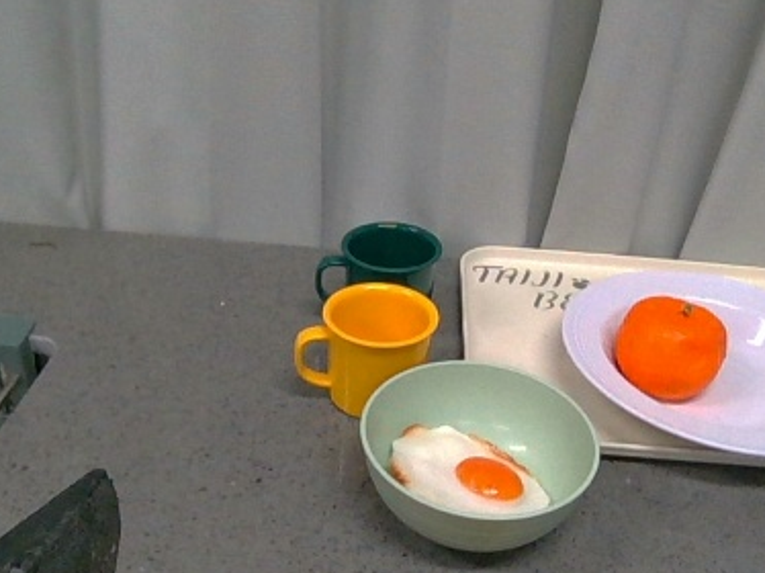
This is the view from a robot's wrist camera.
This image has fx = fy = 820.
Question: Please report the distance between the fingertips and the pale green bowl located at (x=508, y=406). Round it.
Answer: Approximately 42 cm.

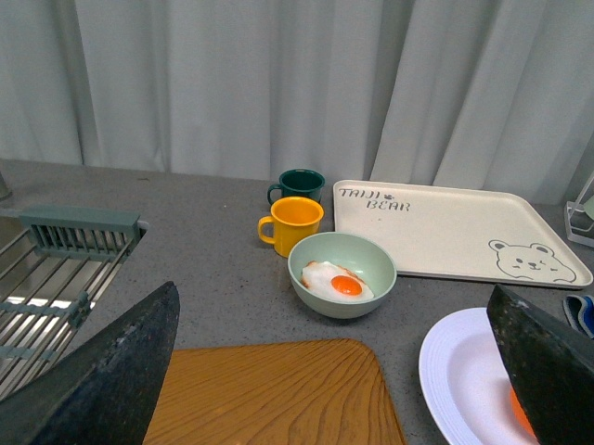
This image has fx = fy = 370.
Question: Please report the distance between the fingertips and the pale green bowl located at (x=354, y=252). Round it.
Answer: Approximately 42 cm.

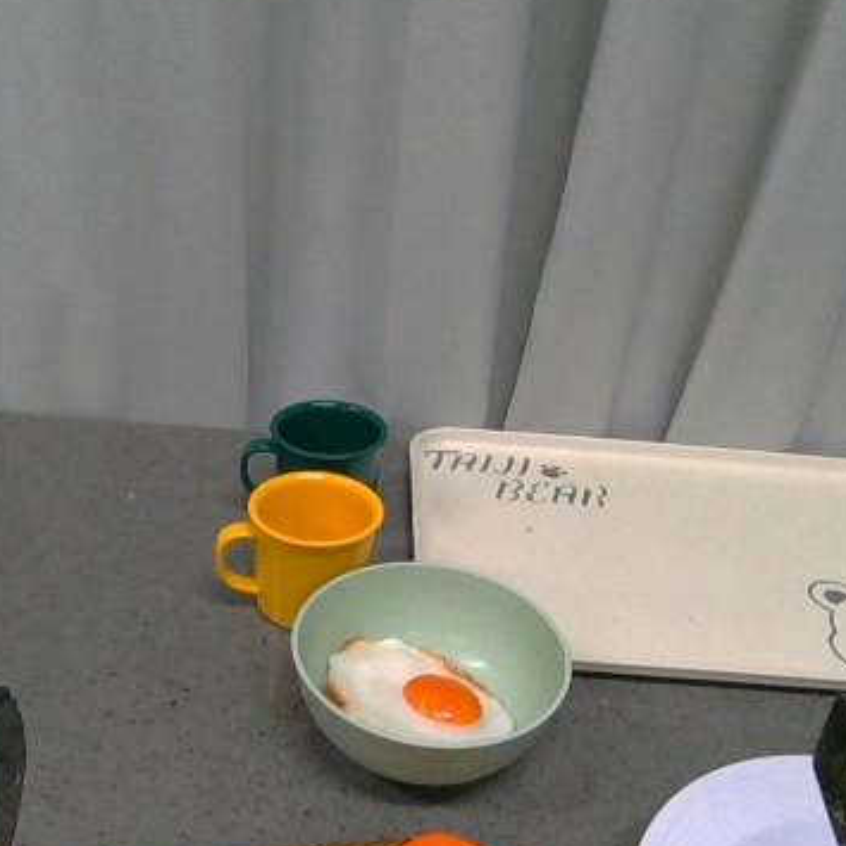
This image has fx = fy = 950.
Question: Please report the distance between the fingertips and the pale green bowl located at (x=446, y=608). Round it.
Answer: Approximately 42 cm.

